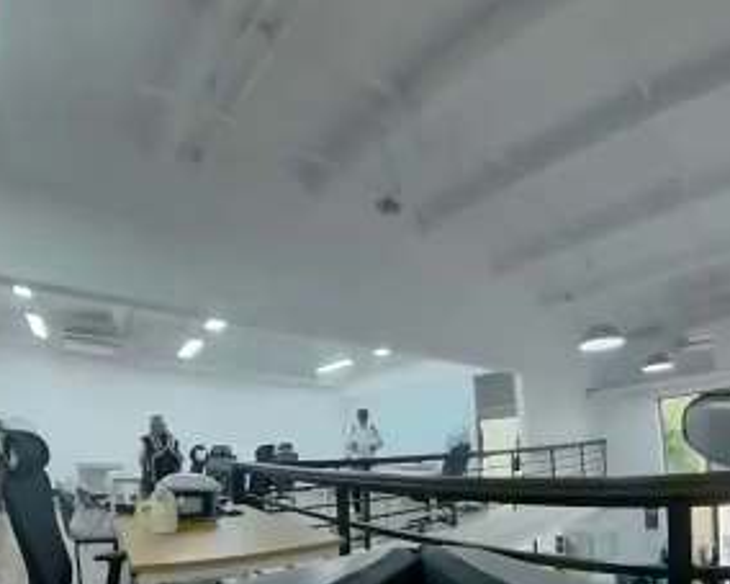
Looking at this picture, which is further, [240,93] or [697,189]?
[697,189]

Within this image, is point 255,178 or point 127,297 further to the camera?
point 255,178

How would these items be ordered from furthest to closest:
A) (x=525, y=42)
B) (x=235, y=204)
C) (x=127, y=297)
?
(x=235, y=204) > (x=127, y=297) > (x=525, y=42)

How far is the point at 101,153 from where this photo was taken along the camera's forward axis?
9.702 ft

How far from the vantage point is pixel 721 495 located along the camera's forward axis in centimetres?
57.1

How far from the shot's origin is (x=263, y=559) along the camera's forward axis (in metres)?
1.212

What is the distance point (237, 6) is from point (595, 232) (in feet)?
13.850

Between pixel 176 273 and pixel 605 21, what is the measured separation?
146.72 inches

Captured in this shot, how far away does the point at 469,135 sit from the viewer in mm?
3336

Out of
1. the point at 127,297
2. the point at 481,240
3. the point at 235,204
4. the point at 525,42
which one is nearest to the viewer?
the point at 525,42

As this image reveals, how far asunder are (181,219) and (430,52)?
2.375 m

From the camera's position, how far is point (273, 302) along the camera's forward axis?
11.899 feet

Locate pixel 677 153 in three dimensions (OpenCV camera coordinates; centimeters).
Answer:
(302.0, -150.1, 308.5)

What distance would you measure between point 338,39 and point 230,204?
1727 mm

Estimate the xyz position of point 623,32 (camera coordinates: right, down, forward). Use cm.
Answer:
(173.6, -192.3, 218.0)

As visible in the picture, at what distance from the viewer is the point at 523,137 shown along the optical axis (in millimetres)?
3309

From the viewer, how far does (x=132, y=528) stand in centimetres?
143.9

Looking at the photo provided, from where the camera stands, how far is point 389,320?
435.5 cm

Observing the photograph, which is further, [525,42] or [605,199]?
[605,199]

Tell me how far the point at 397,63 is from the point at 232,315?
239.9 centimetres

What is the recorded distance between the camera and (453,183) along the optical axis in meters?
4.011

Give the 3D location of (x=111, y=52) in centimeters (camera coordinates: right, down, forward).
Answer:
(-173.4, -165.1, 229.5)

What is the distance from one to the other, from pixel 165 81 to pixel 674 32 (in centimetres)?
362.7
